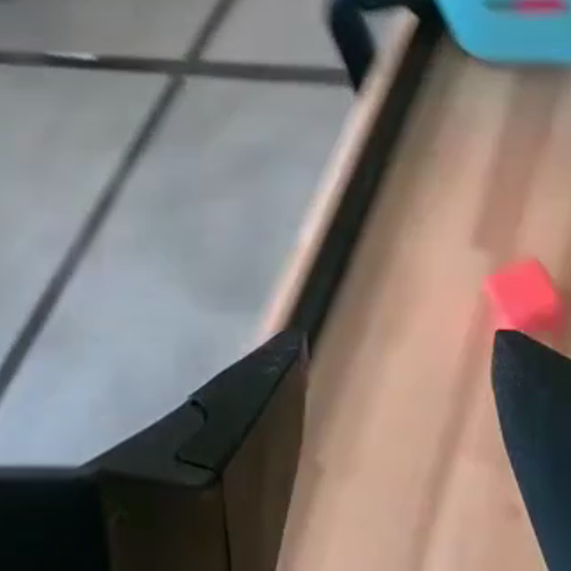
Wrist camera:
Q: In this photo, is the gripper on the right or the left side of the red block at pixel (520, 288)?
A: left
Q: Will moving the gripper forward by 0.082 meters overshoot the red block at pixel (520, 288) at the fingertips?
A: nope
